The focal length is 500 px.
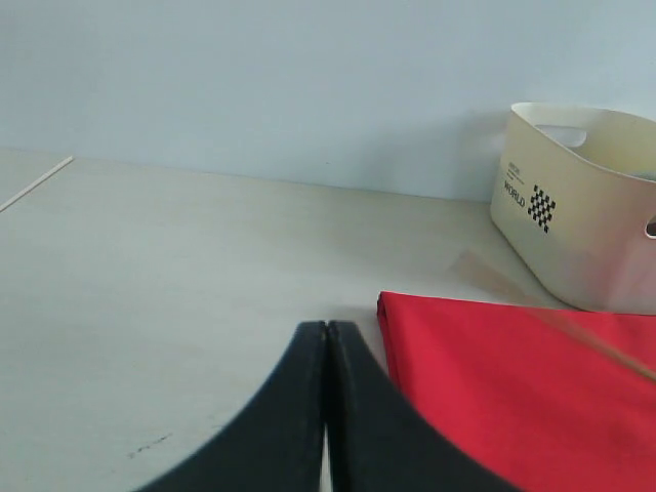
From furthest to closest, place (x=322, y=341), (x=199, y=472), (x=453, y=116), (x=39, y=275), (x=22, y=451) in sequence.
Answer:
(x=453, y=116) → (x=39, y=275) → (x=22, y=451) → (x=322, y=341) → (x=199, y=472)

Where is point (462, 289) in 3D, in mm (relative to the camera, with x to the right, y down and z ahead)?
(137, 66, 506)

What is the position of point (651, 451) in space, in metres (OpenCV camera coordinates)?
(0.221, 0.155, 0.344)

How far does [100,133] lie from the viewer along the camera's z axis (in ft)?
2.20

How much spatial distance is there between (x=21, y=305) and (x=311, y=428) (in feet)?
1.40

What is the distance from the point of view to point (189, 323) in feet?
1.38

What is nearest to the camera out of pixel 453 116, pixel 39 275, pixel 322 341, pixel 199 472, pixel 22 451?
pixel 199 472

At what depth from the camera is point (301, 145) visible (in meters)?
0.67

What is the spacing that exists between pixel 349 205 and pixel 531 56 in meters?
0.28

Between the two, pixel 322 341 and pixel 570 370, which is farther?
pixel 570 370

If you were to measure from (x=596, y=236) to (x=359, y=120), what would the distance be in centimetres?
30.9

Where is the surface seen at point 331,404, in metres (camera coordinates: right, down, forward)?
(0.001, 0.035, 0.099)

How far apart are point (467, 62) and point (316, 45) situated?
0.18m

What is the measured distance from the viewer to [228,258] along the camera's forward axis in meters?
0.51

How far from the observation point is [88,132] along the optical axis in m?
0.67

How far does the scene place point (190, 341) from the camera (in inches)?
15.83

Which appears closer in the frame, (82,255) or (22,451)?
(22,451)

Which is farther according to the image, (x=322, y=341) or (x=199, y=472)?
(x=322, y=341)

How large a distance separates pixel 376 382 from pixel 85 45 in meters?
0.65

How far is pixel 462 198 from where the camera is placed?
694 mm

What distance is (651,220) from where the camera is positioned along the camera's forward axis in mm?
435

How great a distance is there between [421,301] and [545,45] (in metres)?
0.35

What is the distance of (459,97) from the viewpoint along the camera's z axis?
0.62m
